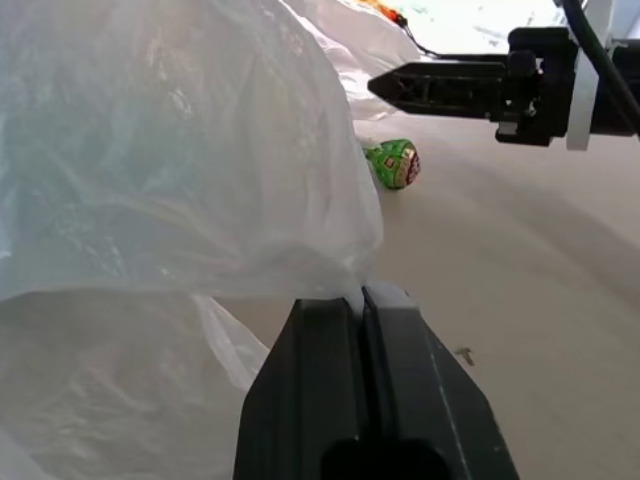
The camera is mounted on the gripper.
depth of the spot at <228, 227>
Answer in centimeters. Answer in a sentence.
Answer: The distance from the camera to the spot at <228, 227> is 8.8 centimeters.
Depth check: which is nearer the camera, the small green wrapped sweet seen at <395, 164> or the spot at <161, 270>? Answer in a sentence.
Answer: Checking the small green wrapped sweet seen at <395, 164> against the spot at <161, 270>, the one with less depth is the spot at <161, 270>.
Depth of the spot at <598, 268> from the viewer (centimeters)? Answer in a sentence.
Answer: Along the camera's viewing axis, the spot at <598, 268> is 25.0 centimeters out.
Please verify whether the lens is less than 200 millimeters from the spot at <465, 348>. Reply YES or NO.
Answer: YES
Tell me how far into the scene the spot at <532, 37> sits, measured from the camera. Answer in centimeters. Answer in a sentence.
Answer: From the lens, the spot at <532, 37> is about 26.2 centimeters away.
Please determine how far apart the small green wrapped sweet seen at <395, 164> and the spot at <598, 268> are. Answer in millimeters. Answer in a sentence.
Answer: The segment joining the small green wrapped sweet seen at <395, 164> and the spot at <598, 268> has a length of 107 millimeters.
